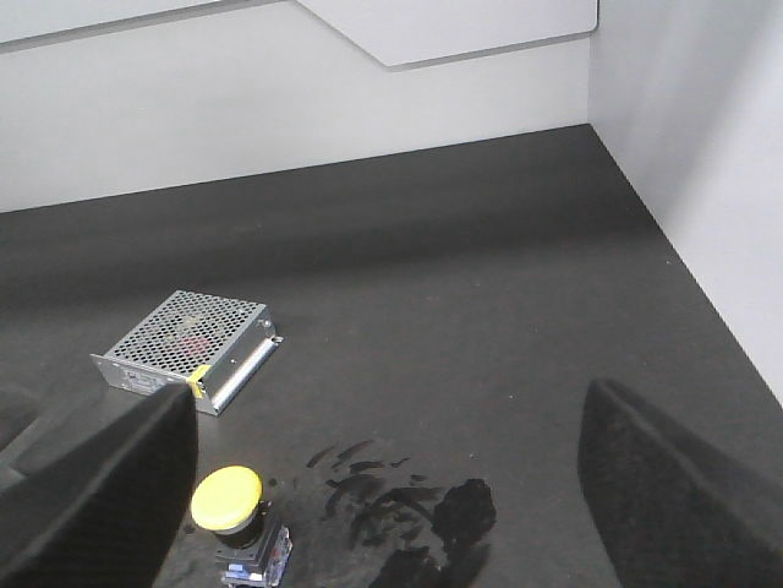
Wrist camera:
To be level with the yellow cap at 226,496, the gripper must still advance 17.0 cm.
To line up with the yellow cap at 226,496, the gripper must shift left.
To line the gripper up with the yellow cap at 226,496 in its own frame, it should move 8.8 cm left and 16.4 cm down.
